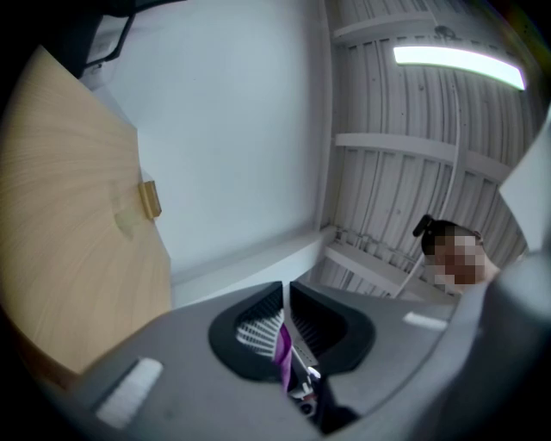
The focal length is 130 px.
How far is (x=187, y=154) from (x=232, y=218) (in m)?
0.601

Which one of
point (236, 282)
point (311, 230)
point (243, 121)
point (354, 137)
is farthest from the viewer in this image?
point (311, 230)

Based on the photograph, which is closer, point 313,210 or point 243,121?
point 243,121

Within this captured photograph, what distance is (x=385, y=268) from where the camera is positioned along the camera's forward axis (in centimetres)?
134.5

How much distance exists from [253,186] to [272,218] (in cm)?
40.2

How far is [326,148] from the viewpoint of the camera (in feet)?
4.387

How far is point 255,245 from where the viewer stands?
4.323 feet

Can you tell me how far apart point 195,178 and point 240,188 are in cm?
35.8

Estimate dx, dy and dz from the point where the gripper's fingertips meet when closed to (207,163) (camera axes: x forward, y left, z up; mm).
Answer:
(688, 529, 438)

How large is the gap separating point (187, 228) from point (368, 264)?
78.75 inches

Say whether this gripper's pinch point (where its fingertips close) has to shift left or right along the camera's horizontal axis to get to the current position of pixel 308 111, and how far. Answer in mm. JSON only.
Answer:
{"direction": "right", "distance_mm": 275}

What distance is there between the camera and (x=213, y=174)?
85.3cm

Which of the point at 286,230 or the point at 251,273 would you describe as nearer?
the point at 251,273

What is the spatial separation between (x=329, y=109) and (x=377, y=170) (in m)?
0.879

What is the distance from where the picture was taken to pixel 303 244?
1547mm

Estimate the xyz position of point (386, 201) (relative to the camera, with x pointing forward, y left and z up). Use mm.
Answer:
(1284, -1241, 198)

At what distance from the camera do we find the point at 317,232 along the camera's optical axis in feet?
5.804

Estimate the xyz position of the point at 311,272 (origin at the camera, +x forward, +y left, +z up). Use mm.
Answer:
(2271, -557, -1021)

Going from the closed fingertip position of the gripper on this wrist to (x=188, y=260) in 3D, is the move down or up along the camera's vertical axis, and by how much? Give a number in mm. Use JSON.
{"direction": "down", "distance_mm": 311}

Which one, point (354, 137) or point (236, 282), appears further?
point (354, 137)

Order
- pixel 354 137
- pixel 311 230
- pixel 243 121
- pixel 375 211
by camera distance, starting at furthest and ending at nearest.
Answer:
1. pixel 311 230
2. pixel 375 211
3. pixel 354 137
4. pixel 243 121

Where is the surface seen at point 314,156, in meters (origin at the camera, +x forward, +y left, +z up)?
(1.381, -0.382, 0.707)

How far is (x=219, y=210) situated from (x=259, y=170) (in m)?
0.472

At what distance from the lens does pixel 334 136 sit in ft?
4.229

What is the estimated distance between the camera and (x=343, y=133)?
4.444ft

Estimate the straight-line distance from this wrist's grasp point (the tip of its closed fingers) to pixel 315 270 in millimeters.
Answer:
2499

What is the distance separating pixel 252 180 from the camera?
1060mm
